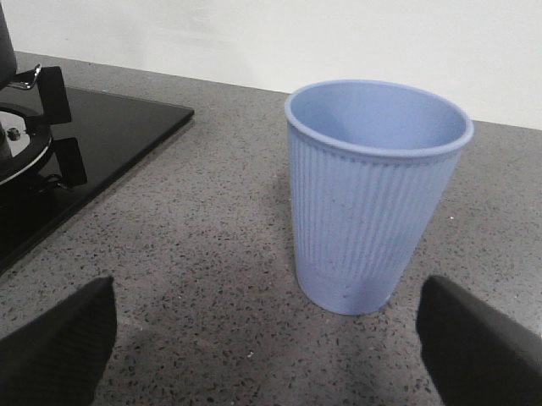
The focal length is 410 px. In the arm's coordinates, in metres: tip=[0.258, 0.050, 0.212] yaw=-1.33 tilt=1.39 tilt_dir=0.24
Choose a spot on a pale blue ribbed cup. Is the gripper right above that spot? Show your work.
Pale blue ribbed cup: at (412, 131)
Spot straight below the gripper: below the picture
Error right in the picture ≈ 0.072 m
Error up in the picture ≈ 0.111 m
Picture right, in the arm's axes = (cos(yaw), sin(yaw)) = (cos(-1.33), sin(-1.33)) = (0.238, -0.971)
Picture up, in the arm's axes = (-sin(yaw), cos(yaw)) = (0.971, 0.238)
Move = error right × picture right + error up × picture up = 0.072 × (0.238, -0.971) + 0.111 × (0.971, 0.238) = (0.125, -0.043) m
Target = tip + move = (0.258, 0.050) + (0.125, -0.043) = (0.383, 0.007) m
Distance to move = √(0.125² + (-0.043)²) = 0.132 m
Lined up (within 0.02 m)? 0.132 ≥ 0.02, so no
